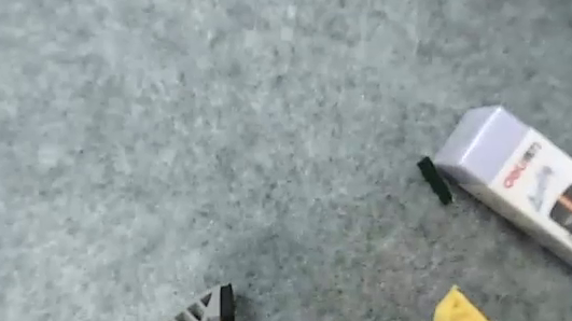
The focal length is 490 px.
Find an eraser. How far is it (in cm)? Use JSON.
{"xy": [532, 201], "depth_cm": 10.7}
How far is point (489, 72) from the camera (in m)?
0.12
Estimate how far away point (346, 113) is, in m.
0.12
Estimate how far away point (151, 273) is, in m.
0.12
